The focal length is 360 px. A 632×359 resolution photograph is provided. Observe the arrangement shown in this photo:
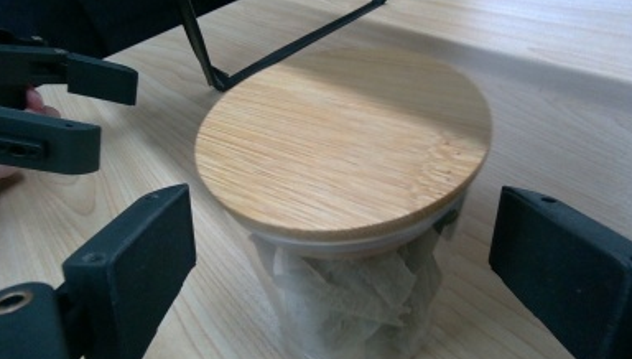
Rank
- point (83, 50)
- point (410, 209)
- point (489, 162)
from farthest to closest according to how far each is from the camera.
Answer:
point (83, 50)
point (489, 162)
point (410, 209)

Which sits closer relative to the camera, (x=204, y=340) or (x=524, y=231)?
(x=524, y=231)

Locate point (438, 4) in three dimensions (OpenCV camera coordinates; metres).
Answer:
(0.112, -0.160, 0.329)

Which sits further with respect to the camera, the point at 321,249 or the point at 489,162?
the point at 489,162

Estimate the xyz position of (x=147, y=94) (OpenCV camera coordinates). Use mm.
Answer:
(-137, -69, 287)

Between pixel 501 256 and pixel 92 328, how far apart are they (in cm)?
9.5

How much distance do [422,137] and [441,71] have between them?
0.089 ft

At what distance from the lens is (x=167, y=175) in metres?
0.21

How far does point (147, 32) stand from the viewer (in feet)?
3.46

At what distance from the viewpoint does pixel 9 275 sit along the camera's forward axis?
17.3cm

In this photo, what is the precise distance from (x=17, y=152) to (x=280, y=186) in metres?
0.13

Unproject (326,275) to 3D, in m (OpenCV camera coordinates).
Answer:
(0.002, 0.022, 0.082)

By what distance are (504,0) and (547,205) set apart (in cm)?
30.4

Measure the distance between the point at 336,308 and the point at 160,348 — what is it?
0.281 feet

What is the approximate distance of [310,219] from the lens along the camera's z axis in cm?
6.3

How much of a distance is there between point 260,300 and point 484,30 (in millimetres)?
264

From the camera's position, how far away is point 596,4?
28.5 cm

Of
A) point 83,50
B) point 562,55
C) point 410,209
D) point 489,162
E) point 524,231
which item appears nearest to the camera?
point 410,209

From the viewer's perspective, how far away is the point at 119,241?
67 millimetres

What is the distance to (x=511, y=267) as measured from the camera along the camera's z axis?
91 millimetres

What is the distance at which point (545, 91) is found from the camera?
0.22 metres

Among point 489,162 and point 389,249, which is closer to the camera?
point 389,249

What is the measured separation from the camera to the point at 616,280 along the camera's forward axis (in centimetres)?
6.2
